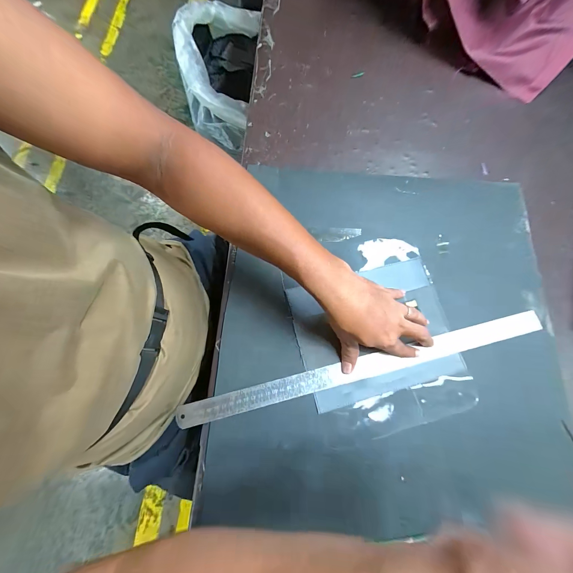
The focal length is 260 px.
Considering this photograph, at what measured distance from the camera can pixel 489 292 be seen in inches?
15.49

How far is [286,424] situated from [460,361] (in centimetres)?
26.1

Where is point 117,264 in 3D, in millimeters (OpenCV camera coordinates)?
(-176, -22, 268)

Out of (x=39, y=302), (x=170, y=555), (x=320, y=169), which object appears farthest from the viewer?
(x=320, y=169)

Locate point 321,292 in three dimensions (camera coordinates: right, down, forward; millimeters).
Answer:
(38, 7, 276)

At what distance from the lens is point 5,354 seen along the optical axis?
175mm

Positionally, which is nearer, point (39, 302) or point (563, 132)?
point (39, 302)

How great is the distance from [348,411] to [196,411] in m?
0.202

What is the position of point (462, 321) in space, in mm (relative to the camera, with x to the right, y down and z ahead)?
(263, 53, 385)

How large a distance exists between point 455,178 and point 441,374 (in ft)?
1.116

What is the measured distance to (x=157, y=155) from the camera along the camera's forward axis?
25.2 cm

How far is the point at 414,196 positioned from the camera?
443 millimetres

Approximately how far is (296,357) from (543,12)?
79.0 cm

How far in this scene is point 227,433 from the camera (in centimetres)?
34.1

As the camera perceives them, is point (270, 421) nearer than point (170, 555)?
No

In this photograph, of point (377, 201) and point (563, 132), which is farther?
point (563, 132)

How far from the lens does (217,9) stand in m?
0.909

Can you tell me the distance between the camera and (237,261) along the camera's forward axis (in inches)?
15.95

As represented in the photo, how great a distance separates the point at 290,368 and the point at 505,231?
41.4 centimetres

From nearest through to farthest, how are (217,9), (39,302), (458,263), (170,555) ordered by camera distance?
(39,302)
(170,555)
(458,263)
(217,9)

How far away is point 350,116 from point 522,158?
1.087 ft

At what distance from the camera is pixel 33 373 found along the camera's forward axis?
0.632ft

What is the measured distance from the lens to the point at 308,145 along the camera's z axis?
0.477 meters
